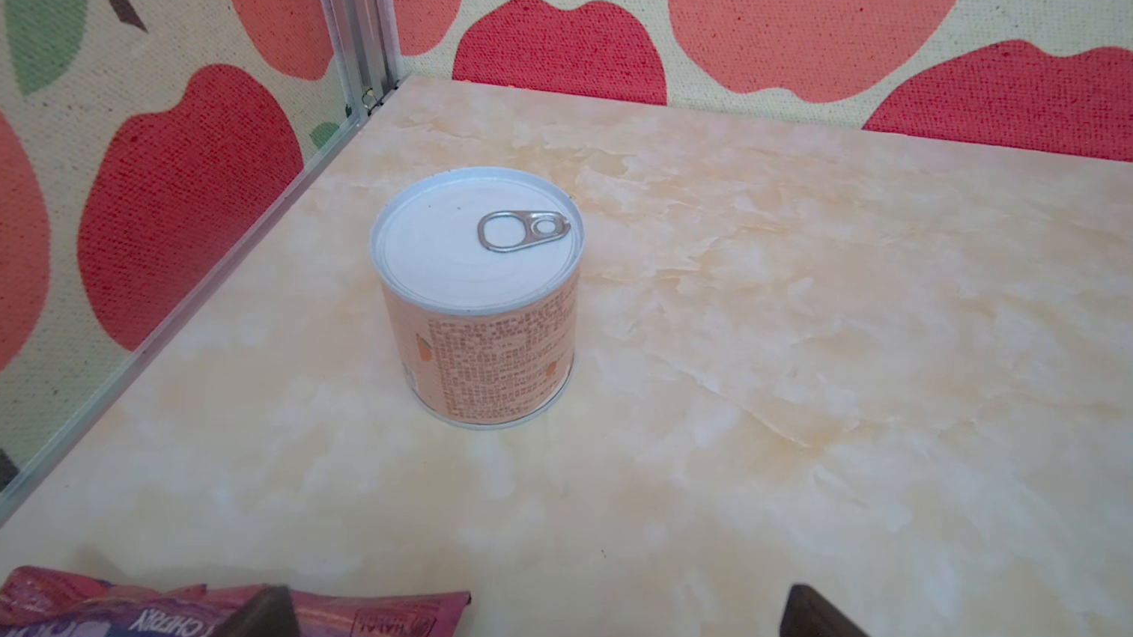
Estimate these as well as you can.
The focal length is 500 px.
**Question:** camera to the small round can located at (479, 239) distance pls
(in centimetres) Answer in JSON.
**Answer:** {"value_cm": 17.6}

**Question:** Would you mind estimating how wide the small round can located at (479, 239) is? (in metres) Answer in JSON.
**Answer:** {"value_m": 0.064}

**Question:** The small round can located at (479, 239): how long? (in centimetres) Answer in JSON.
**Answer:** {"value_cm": 9.5}

